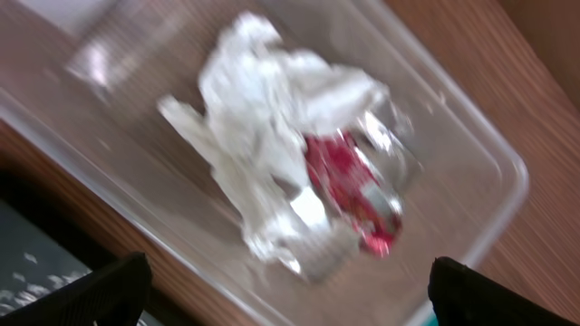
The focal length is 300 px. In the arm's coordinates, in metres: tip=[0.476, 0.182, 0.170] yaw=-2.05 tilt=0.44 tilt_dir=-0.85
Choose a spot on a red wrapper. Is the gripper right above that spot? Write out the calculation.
Red wrapper: at (343, 179)
Where the gripper would land: (262, 201)
Offset right in the picture ≈ 0.070 m
Offset up in the picture ≈ 0.013 m
Picture right, in the arm's axes = (cos(yaw), sin(yaw)) = (cos(-2.05), sin(-2.05)) = (-0.461, -0.887)
Picture up, in the arm's axes = (-sin(yaw), cos(yaw)) = (0.887, -0.461)
Move = offset right * picture right + offset up * picture up = 0.070 * (-0.461, -0.887) + 0.013 * (0.887, -0.461) = (-0.021, -0.068) m
New position = tip + move = (0.476, 0.182) + (-0.021, -0.068) = (0.455, 0.114) m
Distance to move = sqrt((-0.021)^2 + (-0.068)^2) = 0.071 m
Lined up (within 0.02 m)? 0.071 >= 0.02, so no
